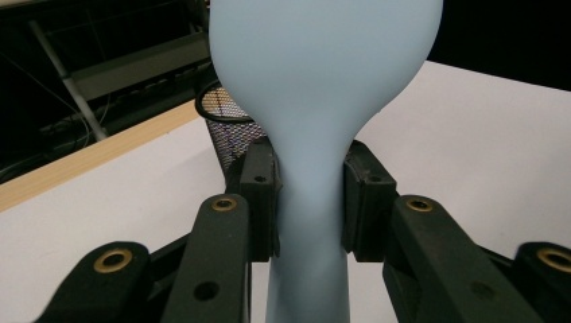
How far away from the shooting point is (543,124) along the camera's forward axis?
13.05 inches

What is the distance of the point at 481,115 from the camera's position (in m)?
0.358

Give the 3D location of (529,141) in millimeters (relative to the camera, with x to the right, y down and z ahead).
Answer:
(262, -21, 311)

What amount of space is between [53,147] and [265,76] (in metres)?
1.979

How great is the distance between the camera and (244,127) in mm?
220

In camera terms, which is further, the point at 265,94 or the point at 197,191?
the point at 197,191

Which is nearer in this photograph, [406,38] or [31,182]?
[406,38]

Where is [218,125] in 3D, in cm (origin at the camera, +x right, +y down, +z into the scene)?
(-5.1, -2.8, 22.5)

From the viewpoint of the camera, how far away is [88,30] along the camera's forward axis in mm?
1453

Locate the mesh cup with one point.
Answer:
[222, 115]

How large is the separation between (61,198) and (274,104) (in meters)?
0.330

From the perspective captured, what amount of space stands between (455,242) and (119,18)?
193.3 cm

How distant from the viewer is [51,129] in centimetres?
169.5

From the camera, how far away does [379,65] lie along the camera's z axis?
8.6cm

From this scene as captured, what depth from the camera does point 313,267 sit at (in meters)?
0.096

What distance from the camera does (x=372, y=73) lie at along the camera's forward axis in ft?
0.285

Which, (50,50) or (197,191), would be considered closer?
(197,191)

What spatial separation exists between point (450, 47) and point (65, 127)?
1.999m
